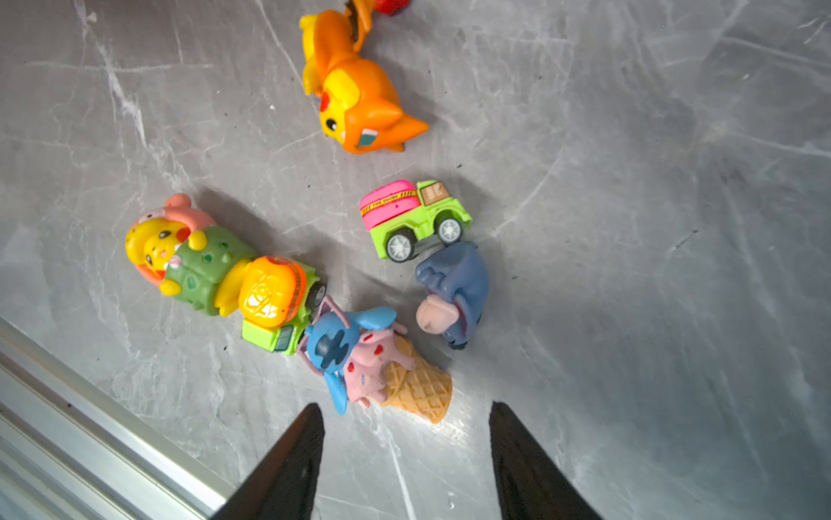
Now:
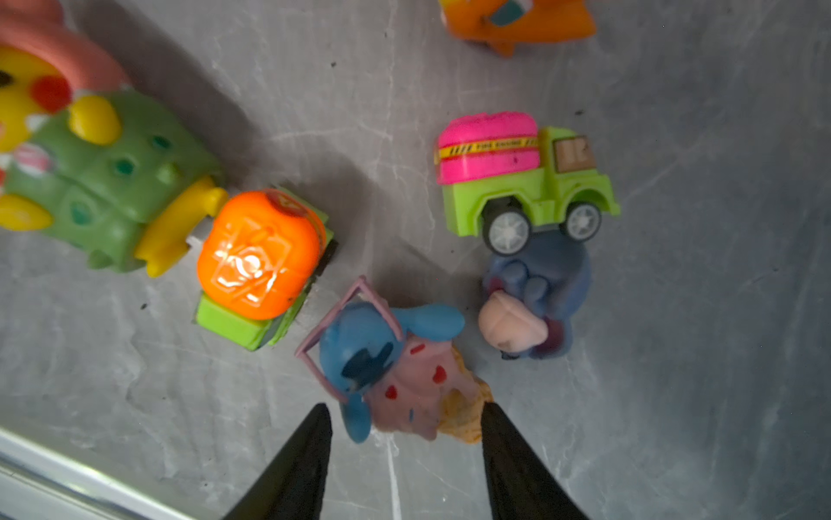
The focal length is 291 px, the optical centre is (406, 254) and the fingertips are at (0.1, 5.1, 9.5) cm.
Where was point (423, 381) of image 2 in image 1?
[368, 356]
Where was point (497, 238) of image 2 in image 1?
[395, 252]
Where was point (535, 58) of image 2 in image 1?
[420, 145]
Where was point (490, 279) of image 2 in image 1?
[425, 288]
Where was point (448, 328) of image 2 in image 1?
[385, 320]
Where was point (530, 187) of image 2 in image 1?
[413, 218]
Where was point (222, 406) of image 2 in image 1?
[271, 417]
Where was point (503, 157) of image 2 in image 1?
[389, 206]
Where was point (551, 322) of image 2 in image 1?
[456, 303]
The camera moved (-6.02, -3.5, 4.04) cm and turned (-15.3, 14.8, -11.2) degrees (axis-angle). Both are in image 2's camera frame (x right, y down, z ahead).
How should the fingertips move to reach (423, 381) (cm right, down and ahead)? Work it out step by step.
Same point in image 1: (368, 356)
Lens distortion: small
Corrected for the turn = (368, 356) rotated by (15.3, -14.8, 11.2) degrees = (279, 262)
Disparity in x = 279 - 423 = -144 px
Pixels from centre = 279 - 406 = -127 px
Depth = (focal length * move right - pixels from centre * move ahead) / disparity = (291 * (-6.02) - (-127) * 4.04) / (-144) = (-1751.82 - (-513.08)) / (-144) = -1238.74 / (-144) = 8.6 cm
Right of the camera ~ 0.5 cm
Down from the camera ~ 3.5 cm
Offset = (right, down, depth) - fingertips = (0.5, 3.5, 8.6) - (0.1, 5.1, 9.5) = (0.4, -1.6, -0.9) cm
Would the fingertips close on that exact spot? maybe
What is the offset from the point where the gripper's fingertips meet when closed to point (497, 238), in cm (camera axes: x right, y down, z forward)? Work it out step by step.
Same point in image 1: (395, 252)
Lens distortion: small
Corrected for the turn = (395, 252) rotated by (15.3, -14.8, 11.2) degrees = (324, 160)
Disparity in x = 324 - 497 = -173 px
Pixels from centre = 324 - 406 = -82 px
Depth = (focal length * move right - pixels from centre * move ahead) / disparity = (291 * (-6.02) - (-82) * 4.04) / (-173) = (-1751.82 - (-331.28)) / (-173) = -1420.54 / (-173) = 8.2 cm
Right of the camera = (x - centre x) * depth / focal length = (497 - 406) * 8.2 / 291 = 2.6 cm
Down from the camera = (y - centre y) * depth / focal length = (238 - 254) * 8.2 / 291 = -0.5 cm
Offset = (right, down, depth) - fingertips = (2.6, -0.5, 8.2) - (0.1, 5.1, 9.5) = (2.5, -5.6, -1.3) cm
Would the fingertips close on that exact spot? no
